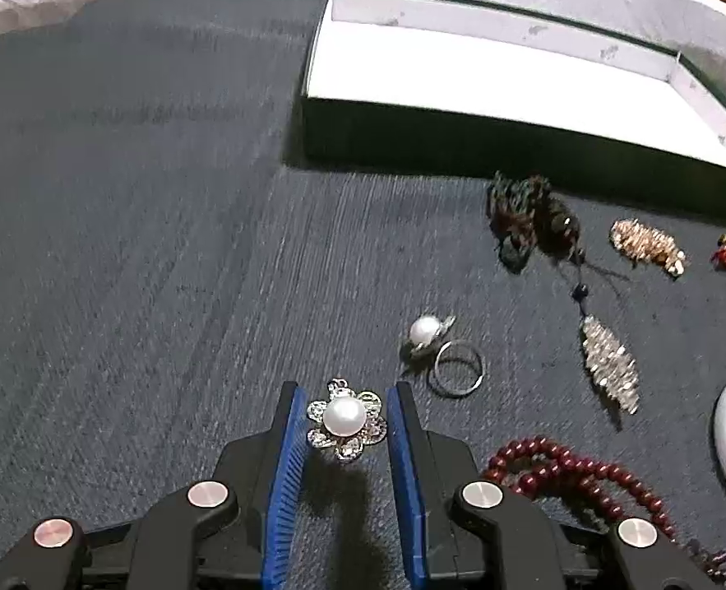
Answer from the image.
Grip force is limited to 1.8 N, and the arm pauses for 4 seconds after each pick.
Give me the depth of the beads at column 578, row 476. Report lengths in millimetres.

139 mm.

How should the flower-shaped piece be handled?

Gently, without squeezing the petals hard.

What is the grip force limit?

The grip force limit is 1.8 N.

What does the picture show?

A gripper with blue-lined fingers is around a flower-shaped pearl piece, with other jewellery and an open box on a dark cloth.

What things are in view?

There are pearl jewellery pieces, a string of dark red beads, a dark cord with a sparkly leaf-shaped pendant, a gold-coloured cluster, an open box and gripper fingers.

What distance is the pearl flower brooch at column 344, row 420 from the camera at? Report lengths in millimetres.

122 mm.

